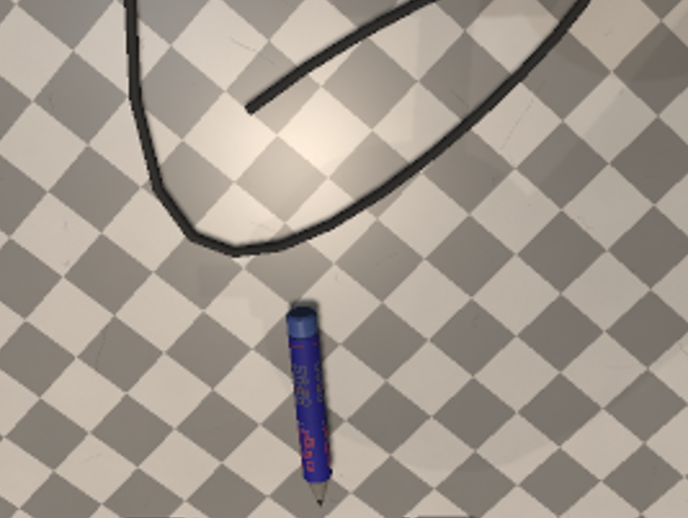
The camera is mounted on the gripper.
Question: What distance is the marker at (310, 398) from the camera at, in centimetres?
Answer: ~37.5 cm

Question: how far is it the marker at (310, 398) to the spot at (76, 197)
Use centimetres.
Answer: ~11.4 cm

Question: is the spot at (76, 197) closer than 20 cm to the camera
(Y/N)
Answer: N

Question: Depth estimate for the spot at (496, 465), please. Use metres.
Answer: ~0.398 m

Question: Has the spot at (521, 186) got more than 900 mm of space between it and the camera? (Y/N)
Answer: N

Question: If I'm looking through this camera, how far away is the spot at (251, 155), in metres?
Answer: ~0.350 m

